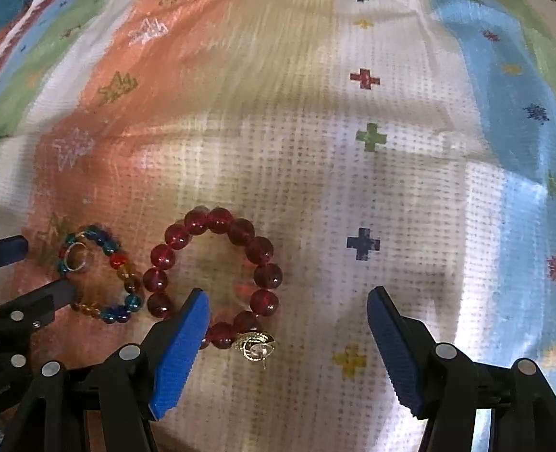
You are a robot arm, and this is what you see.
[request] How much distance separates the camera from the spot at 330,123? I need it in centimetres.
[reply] 14.8 centimetres
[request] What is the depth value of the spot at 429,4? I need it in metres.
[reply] 0.201 metres
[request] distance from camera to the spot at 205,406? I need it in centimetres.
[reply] 12.4 centimetres
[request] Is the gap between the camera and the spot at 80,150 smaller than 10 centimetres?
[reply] no
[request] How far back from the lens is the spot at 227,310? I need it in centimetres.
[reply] 13.7 centimetres
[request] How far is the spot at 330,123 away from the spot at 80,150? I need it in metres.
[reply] 0.159 metres
